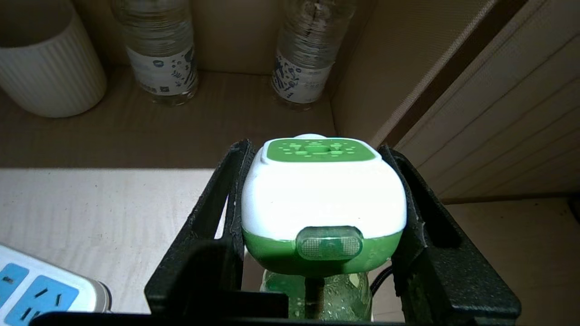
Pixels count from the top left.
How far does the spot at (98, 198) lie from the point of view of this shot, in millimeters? About 281 millimeters.
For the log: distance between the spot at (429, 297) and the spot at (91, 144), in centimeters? My estimate is 35.0 centimeters.
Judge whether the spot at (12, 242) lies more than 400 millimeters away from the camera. No
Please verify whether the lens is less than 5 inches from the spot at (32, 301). No
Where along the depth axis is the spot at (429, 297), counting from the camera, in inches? 2.6 inches from the camera.
